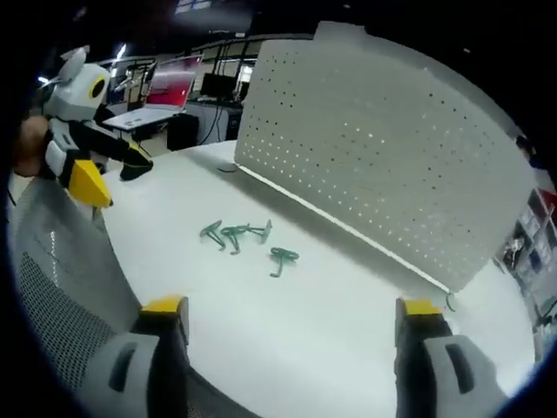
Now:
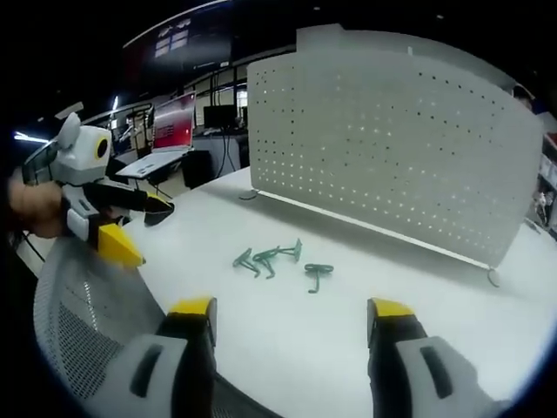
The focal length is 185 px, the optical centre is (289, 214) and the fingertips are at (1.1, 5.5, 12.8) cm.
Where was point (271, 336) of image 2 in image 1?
[228, 314]
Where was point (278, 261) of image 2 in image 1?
[245, 239]
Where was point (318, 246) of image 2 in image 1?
[287, 231]
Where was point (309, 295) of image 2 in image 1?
[270, 279]
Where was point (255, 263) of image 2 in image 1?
[222, 236]
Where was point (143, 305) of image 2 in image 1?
[104, 263]
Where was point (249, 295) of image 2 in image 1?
[212, 269]
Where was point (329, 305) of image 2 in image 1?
[289, 292]
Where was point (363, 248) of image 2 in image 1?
[329, 243]
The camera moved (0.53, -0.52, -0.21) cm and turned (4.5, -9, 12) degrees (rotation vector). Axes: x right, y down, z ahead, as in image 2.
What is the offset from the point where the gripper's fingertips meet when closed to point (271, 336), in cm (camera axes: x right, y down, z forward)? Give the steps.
Match in image 1: (228, 314)
Lens distortion: too large to triangulate
Estimated depth ≈ 18.6 cm
Right of the camera ≈ -2.1 cm
Down from the camera ≈ 14.8 cm
From the fingertips = (right, down, depth) - fingertips = (-2.1, 14.8, 18.6) - (1.1, 5.5, 12.8) = (-3.2, 9.3, 5.8) cm
Between the fingers? no
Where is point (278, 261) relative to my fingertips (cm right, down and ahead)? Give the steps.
Match in image 1: (245, 239)
Lens distortion: small
Without the rotation = (245, 239) rotated by (-4.5, 9, -12) degrees = (282, 259)
Disparity in x = 282 - 278 = 4 px, too small to triangulate
Estimated depth ≈ 29.9 cm
Right of the camera ≈ -1.9 cm
Down from the camera ≈ 7.9 cm
From the fingertips = (right, down, depth) - fingertips = (-1.9, 7.9, 29.9) - (1.1, 5.5, 12.8) = (-3.0, 2.4, 17.1) cm
Between the fingers? no
